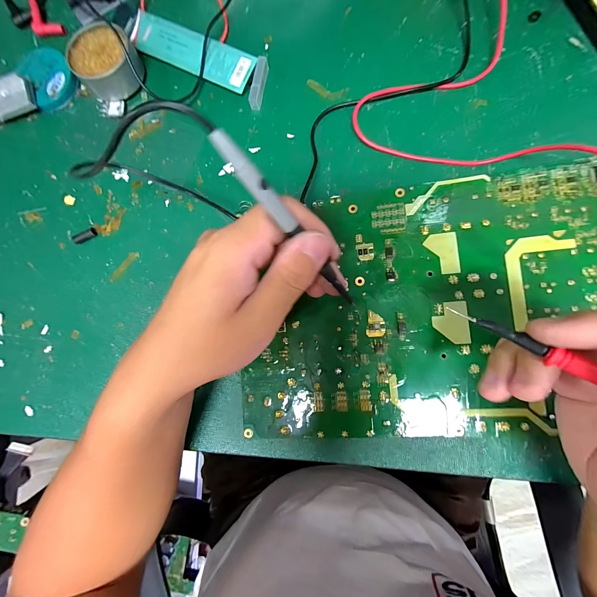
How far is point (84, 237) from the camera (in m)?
0.285
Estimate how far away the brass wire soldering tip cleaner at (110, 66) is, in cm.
28.7
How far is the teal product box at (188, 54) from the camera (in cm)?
29.4
